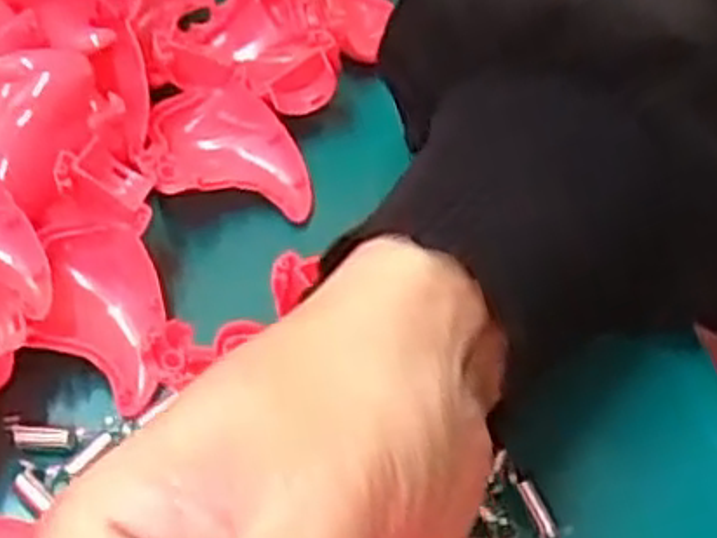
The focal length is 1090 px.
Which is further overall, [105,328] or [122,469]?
[105,328]

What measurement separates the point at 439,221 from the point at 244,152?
0.300 ft

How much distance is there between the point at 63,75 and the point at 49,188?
3.6 centimetres

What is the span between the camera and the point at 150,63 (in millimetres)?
392

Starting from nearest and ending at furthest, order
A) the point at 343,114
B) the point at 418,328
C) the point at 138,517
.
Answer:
the point at 138,517 < the point at 418,328 < the point at 343,114

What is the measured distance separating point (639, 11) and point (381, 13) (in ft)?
0.51

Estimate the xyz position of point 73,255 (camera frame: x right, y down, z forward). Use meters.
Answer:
(-0.089, -0.004, 0.336)

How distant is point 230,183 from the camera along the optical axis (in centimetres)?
35.7

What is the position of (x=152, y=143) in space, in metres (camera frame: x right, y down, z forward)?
(-0.070, -0.042, 0.366)

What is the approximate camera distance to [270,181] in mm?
366

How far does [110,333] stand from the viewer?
0.33 meters

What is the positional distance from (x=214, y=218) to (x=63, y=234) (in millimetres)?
50

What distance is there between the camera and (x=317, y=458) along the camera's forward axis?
0.18 m

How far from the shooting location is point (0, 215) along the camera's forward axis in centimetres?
32.2

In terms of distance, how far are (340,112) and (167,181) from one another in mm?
75

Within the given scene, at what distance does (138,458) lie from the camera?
196 millimetres

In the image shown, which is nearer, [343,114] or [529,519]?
[529,519]

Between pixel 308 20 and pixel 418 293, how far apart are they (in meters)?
0.20

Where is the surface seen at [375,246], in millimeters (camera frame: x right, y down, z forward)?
(4, -5, 243)

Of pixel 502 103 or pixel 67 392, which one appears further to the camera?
pixel 67 392

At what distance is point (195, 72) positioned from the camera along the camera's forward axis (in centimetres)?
37.6

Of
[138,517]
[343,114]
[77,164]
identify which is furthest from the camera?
[343,114]

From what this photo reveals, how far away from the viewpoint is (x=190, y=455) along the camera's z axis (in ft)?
0.63
